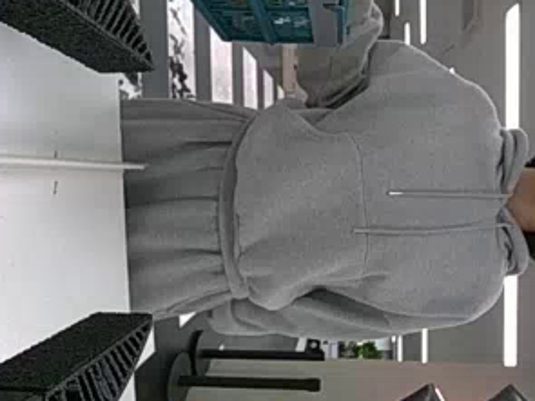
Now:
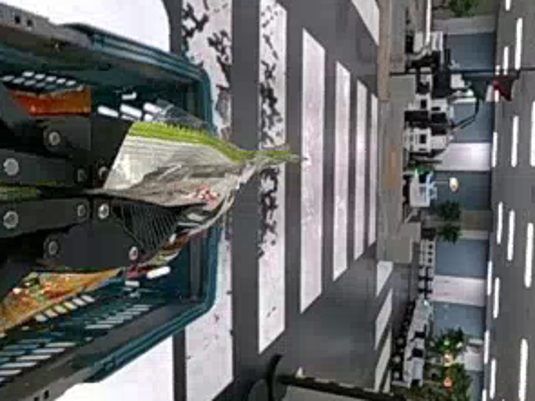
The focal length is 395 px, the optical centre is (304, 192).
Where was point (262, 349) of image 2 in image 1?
[182, 323]
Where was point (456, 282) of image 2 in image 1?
hidden
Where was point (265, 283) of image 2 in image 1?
hidden
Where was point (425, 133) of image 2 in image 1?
hidden
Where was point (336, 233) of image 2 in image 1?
hidden
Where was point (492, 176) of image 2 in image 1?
hidden
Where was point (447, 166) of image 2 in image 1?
hidden
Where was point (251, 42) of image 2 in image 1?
[158, 14]
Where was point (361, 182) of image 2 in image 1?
hidden
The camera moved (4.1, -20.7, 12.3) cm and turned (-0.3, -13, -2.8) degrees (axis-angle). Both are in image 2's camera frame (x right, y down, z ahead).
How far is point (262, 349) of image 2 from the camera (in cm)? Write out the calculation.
Match in image 1: (182, 323)
Lens distortion: small
With the camera's turn undone = (182, 323) rotated by (0.3, 13, 2.8) degrees = (270, 311)
Shift in y = 311 - 349 = -38 px
Pixels from centre = 311 - 192 = 119 px
Depth = (focal length * move down - pixels from centre * move ahead) / shift = (395 * (-20.7) - 119 * 12.3) / (-38) = (-8176.5 - 1463.7) / (-38) = -9640.2 / (-38) = 253.7 cm
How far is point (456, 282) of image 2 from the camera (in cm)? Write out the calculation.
Match in image 1: hidden, so can't triangulate
Depth by eye: about 1325.0 cm
